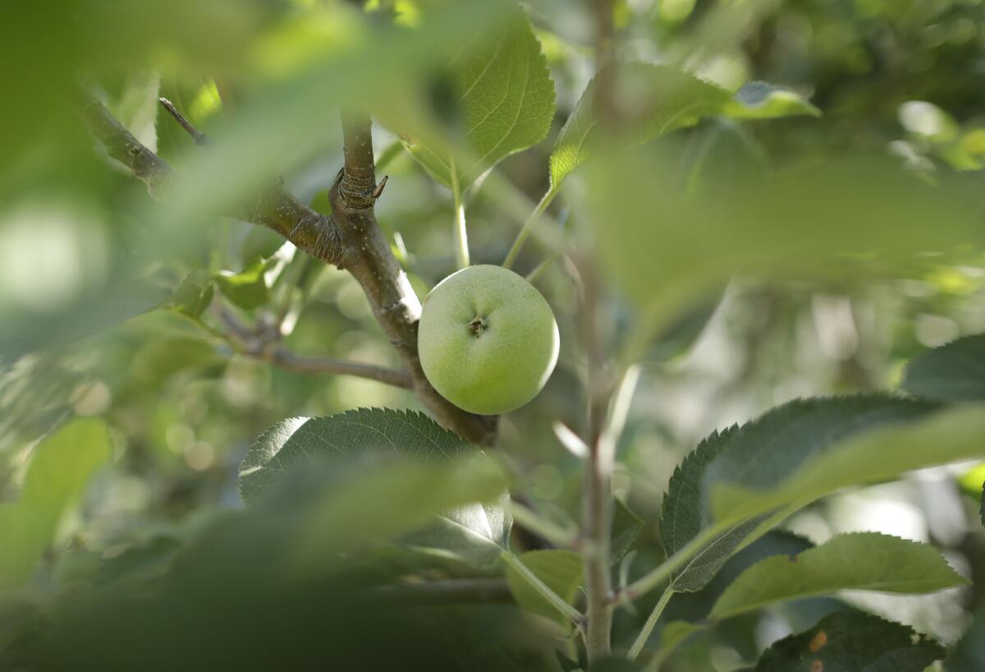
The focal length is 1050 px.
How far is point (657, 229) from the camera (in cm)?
18.9
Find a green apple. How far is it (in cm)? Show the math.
Pixel: (487, 340)
Edge pixels: (465, 269), (510, 409)
Size in the image = √((510 - 465)² + (409 - 269)²) = 147 px
Physical size ≈ 4.2 cm
Depth = focal length · physical size / size in the image = 1050 · 4.2 / 147 = 30.0 cm
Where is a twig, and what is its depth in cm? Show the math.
Pixel: (596, 478)
Edge pixels: (590, 262), (602, 655)
Size in the image = √((602 - 590)² + (655 - 262)²) = 393 px
Physical size ≈ 9.8 cm
Depth = focal length · physical size / size in the image = 1050 · 9.8 / 393 = 26.2 cm
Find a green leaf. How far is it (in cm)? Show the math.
Pixel: (385, 438)
Edge pixels: (267, 430), (511, 520)
Size in the image = √((511 - 267)² + (520 - 430)²) = 260 px
Physical size ≈ 7.2 cm
Depth = focal length · physical size / size in the image = 1050 · 7.2 / 260 = 29.1 cm
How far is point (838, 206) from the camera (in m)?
0.18
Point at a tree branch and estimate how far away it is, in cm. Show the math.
Pixel: (323, 245)
Edge pixels: (89, 97), (497, 419)
Size in the image = √((497 - 89)² + (419 - 97)²) = 520 px
Physical size ≈ 15.2 cm
Depth = focal length · physical size / size in the image = 1050 · 15.2 / 520 = 30.7 cm
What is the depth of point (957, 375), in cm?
29.2
